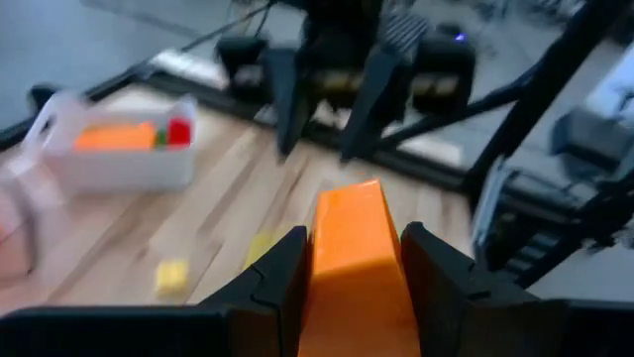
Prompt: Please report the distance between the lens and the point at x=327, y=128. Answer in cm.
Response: 66.9 centimetres

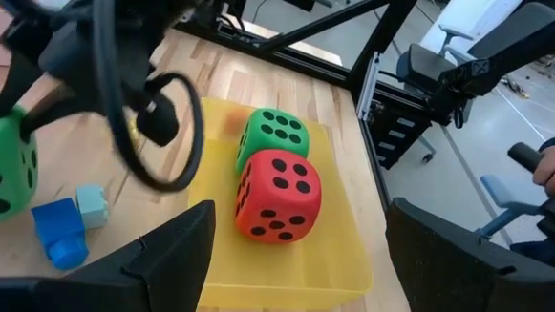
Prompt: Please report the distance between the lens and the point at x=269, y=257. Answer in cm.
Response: 35.5 centimetres

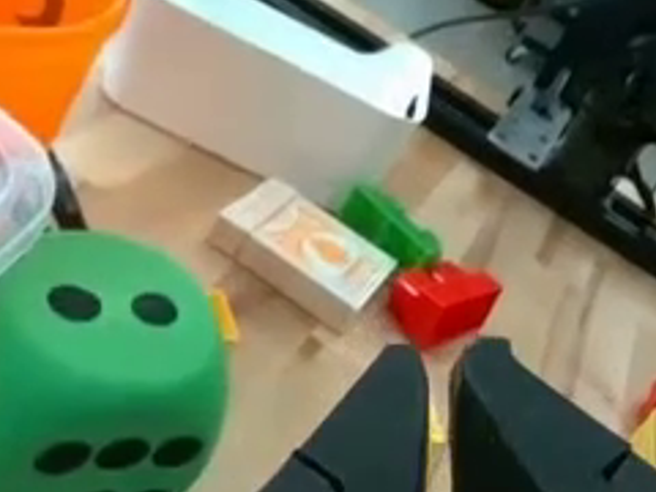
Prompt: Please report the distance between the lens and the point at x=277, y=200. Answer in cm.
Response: 51.0 centimetres

